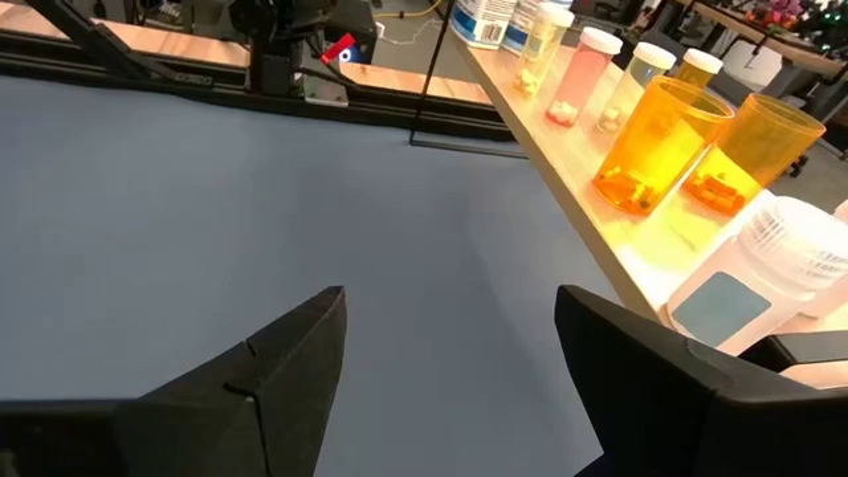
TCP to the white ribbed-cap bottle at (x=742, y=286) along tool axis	0.043 m
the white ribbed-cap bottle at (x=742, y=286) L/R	Right
